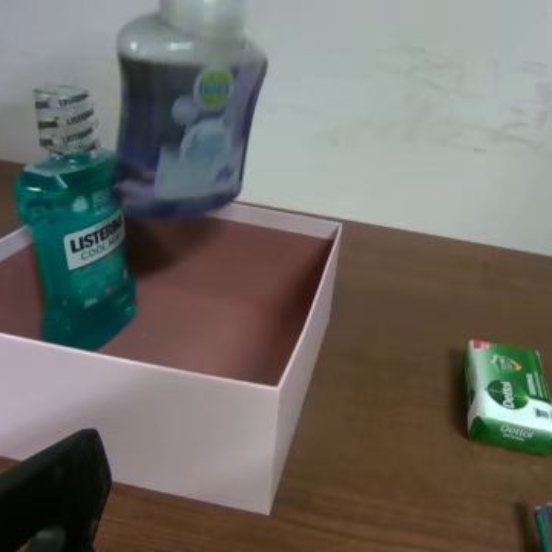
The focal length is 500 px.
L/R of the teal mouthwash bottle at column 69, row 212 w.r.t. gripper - left
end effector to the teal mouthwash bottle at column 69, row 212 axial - 20.9 centimeters
